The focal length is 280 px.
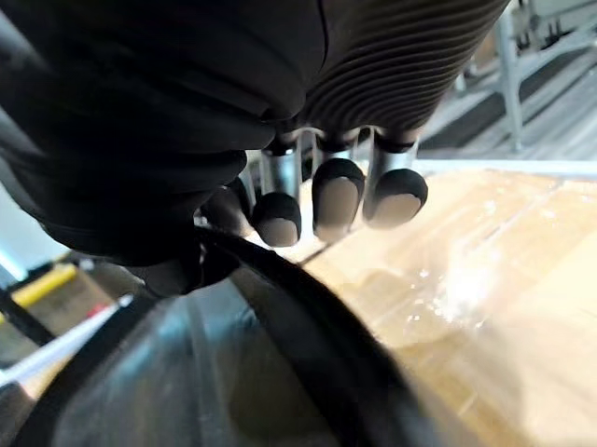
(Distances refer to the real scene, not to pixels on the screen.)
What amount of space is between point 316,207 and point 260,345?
51 millimetres

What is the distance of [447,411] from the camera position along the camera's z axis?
10.2cm

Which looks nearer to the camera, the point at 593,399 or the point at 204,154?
the point at 204,154

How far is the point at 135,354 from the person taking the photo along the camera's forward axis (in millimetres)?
106

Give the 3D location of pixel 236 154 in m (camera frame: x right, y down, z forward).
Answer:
(-0.013, -0.020, 0.069)

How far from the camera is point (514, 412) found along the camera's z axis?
0.094 m

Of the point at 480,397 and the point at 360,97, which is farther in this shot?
the point at 480,397

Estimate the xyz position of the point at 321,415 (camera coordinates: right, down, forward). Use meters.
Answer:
(0.007, 0.042, 0.065)

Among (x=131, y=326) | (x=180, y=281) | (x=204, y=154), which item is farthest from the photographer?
(x=131, y=326)

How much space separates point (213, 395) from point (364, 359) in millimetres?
47

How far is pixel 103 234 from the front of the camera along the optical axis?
6.2cm

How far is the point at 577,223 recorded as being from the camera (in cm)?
13.3

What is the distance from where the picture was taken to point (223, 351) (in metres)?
0.089

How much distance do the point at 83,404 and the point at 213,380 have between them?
0.214 feet

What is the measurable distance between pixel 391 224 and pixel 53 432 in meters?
0.153

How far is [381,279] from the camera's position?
17.2 centimetres

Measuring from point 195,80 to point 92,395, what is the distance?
12.4 cm

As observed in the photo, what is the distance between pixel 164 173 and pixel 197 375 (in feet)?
0.217

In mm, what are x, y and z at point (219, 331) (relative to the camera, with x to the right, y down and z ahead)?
(-24, 32, 93)

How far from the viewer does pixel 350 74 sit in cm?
6.7

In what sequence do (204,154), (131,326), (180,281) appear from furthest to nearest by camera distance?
(131,326)
(180,281)
(204,154)

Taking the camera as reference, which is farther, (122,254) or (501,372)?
(501,372)

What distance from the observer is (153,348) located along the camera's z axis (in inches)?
4.08
